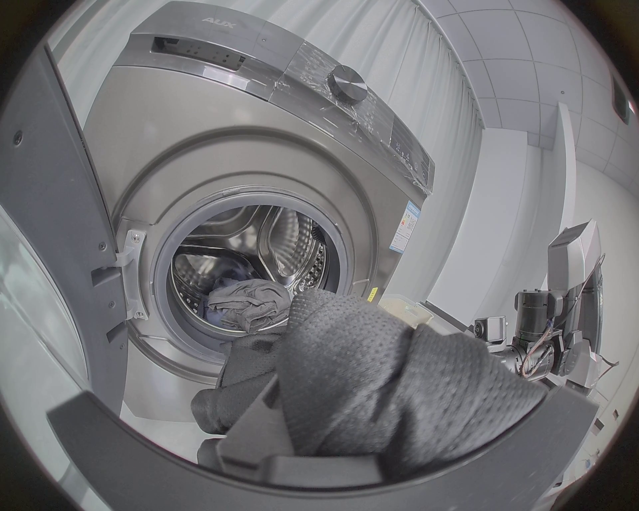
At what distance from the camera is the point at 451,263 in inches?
80.96

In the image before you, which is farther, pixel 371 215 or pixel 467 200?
pixel 467 200

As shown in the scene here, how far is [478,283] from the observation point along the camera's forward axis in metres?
1.733

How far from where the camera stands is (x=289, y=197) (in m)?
0.220

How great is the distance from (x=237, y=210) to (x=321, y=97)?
14.47 inches

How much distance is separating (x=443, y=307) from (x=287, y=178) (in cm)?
268.6

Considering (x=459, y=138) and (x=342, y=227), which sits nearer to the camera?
(x=342, y=227)

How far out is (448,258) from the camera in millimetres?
2104

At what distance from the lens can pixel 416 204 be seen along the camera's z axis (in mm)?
350

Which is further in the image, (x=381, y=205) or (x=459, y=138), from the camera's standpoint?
(x=459, y=138)

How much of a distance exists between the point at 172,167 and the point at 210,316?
366 mm

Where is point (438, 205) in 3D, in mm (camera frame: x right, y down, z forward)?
(1169, -480, 1467)

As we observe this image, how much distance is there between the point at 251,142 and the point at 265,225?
33.6cm

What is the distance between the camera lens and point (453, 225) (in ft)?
6.127

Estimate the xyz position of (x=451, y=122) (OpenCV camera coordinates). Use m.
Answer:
(1.276, -1.280, 1.157)

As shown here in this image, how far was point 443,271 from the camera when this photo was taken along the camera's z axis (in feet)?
7.003

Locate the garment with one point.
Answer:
[373, 386]

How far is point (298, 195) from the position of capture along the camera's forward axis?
22.5 cm
